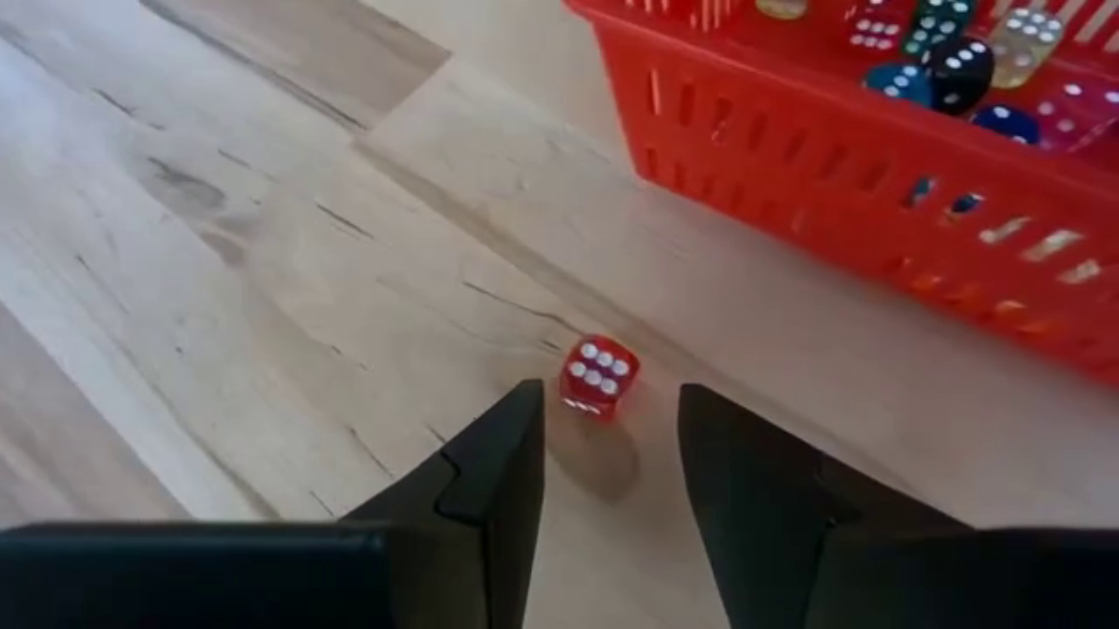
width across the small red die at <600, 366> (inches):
0.5
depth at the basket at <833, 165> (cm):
9.9
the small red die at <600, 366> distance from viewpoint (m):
0.115
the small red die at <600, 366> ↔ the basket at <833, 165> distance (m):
0.057
